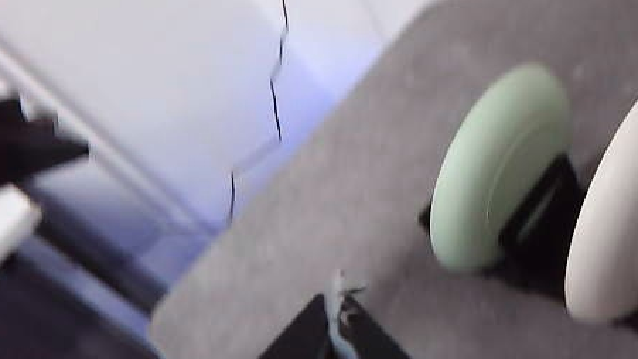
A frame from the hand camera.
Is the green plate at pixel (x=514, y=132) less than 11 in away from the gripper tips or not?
Nope.

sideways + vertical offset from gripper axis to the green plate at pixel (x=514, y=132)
Right 5.7 in, then down 2.8 in.

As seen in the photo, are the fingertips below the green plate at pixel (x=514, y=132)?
Yep.

